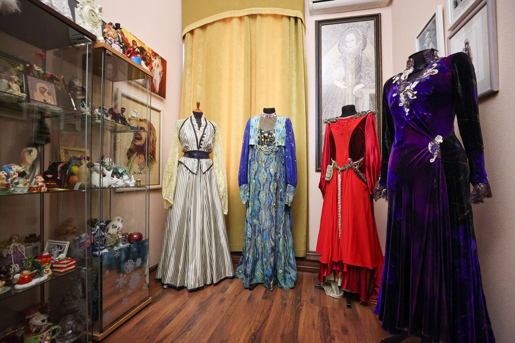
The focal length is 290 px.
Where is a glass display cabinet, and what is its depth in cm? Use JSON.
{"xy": [119, 189], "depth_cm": 187.4}
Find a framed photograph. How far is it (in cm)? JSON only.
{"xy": [346, 69], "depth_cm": 275.7}
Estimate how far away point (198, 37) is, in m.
3.024
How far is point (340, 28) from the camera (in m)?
2.803
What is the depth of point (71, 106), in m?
1.640
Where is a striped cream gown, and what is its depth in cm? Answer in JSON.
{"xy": [195, 209], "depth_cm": 235.4}
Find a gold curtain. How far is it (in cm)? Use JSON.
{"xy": [244, 90], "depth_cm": 285.4}
